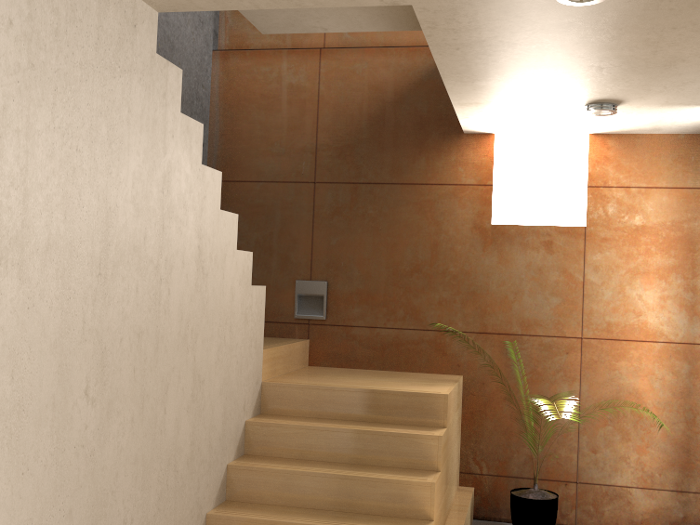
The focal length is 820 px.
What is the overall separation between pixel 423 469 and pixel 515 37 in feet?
7.10

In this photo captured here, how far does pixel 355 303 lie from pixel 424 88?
1.52m

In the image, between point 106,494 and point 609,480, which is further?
point 609,480

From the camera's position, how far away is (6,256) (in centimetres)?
235

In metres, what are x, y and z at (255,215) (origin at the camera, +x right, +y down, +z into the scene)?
(-0.66, -0.33, 5.75)

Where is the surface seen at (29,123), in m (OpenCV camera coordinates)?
(-0.94, -0.41, 2.43)

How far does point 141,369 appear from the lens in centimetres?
320

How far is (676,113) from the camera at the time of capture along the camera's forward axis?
4610mm

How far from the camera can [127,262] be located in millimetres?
3056

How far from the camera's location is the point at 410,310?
18.0 feet

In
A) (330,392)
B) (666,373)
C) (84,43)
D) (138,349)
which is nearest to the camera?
(84,43)

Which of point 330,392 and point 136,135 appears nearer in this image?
point 136,135

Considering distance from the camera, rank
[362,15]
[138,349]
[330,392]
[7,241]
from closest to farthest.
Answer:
[7,241], [138,349], [362,15], [330,392]

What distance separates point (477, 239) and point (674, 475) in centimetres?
191

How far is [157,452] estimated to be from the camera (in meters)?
3.36

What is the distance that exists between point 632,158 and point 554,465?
2.02 meters

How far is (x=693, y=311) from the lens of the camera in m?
5.11

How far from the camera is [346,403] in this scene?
454 cm

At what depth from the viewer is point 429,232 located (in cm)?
548

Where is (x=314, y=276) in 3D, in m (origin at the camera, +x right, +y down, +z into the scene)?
(-0.24, 0.10, 5.64)

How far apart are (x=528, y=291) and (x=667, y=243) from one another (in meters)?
0.91

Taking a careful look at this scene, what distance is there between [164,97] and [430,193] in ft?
8.34

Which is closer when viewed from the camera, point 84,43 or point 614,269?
point 84,43
